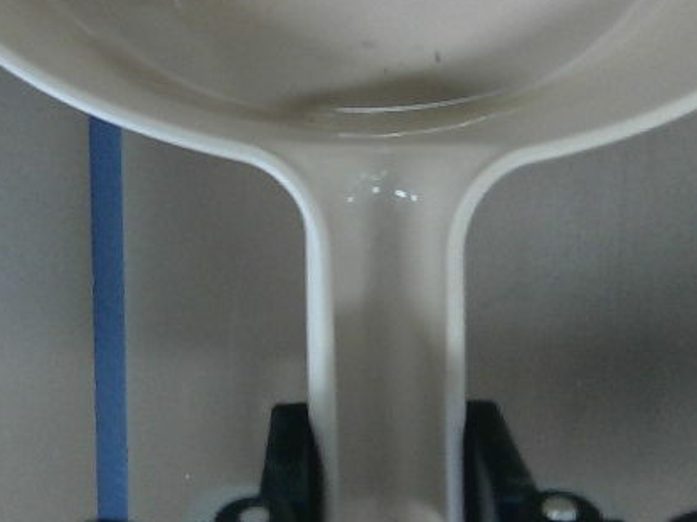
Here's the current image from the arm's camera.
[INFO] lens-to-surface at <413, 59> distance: 21 cm
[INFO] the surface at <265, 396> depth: 25 cm
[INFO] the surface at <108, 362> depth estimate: 25 cm
